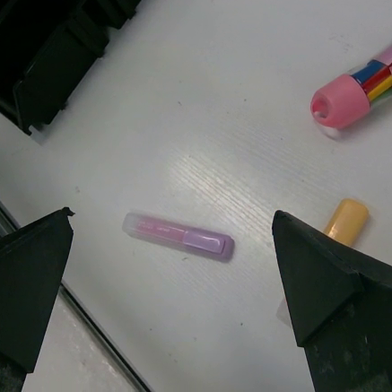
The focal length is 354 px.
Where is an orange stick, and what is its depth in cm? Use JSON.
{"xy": [345, 221], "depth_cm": 29.0}
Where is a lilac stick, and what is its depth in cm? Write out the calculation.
Pixel: (176, 235)
Edge pixels: (123, 220), (233, 251)
Span in pixels = √((233 - 123)² + (251 - 220)²) = 114 px
True span ≈ 12.0 cm
Distance from the camera = focal length × true span / span in pixels = 354 × 12.0 / 114 = 37.3 cm
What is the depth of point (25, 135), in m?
0.492
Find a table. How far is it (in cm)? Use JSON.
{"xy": [248, 69], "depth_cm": 39.3}
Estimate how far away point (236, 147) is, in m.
0.367
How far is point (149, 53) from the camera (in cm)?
45.6
